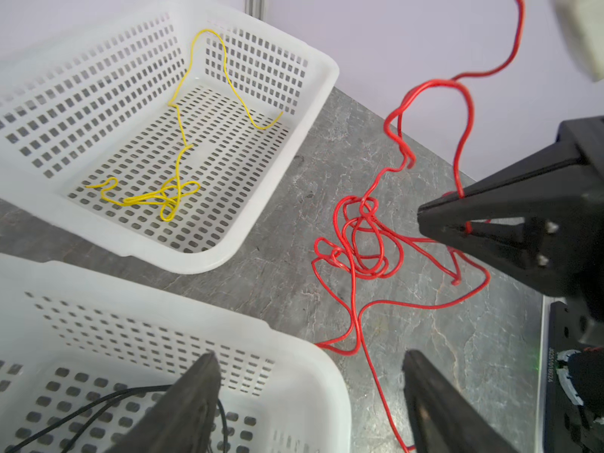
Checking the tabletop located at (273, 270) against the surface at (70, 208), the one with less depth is the surface at (70, 208).
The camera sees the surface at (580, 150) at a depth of 12.0 centimeters.
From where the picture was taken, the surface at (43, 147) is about 26.1 centimeters away.
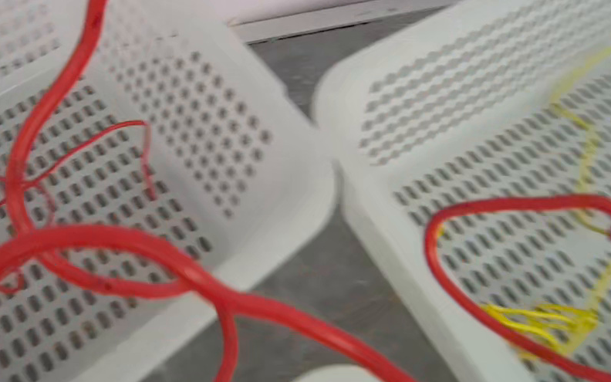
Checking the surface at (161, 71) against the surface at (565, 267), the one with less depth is the surface at (161, 71).
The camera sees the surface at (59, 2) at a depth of 33.2 centimeters.
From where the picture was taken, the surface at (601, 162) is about 42.5 centimeters away.
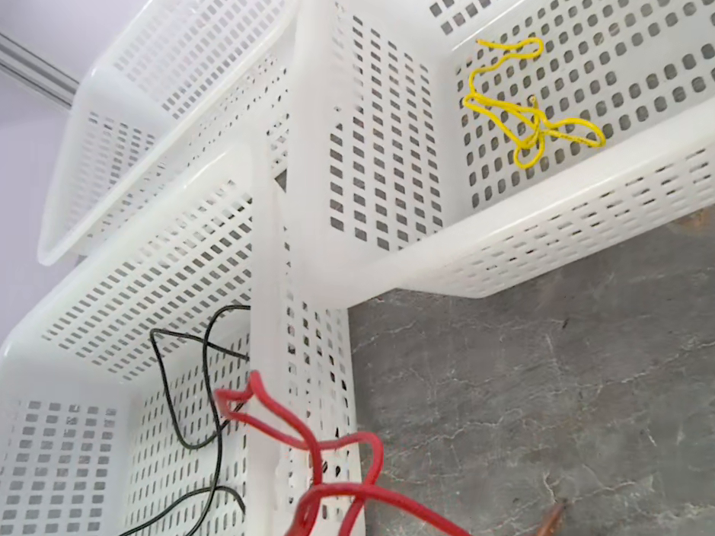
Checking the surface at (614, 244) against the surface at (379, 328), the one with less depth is the surface at (614, 244).
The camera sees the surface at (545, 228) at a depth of 19.6 centimeters.
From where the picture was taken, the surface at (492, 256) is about 21.7 centimeters away.
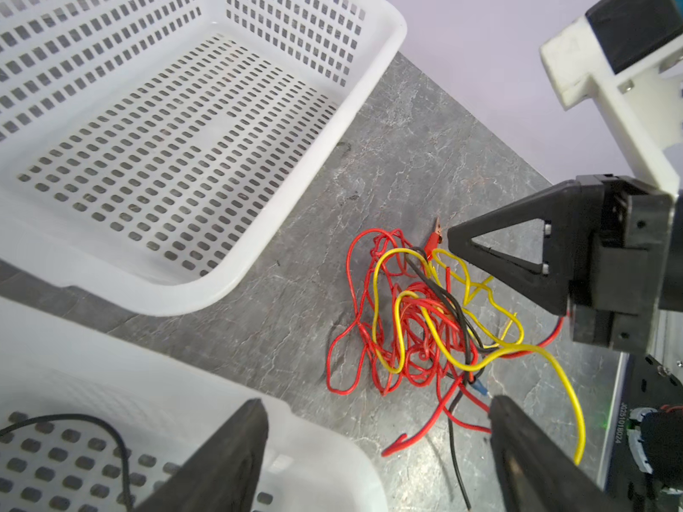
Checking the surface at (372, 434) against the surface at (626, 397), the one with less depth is the surface at (372, 434).
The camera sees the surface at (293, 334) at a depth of 25.3 centimeters.
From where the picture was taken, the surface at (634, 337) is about 10.8 centimeters away.
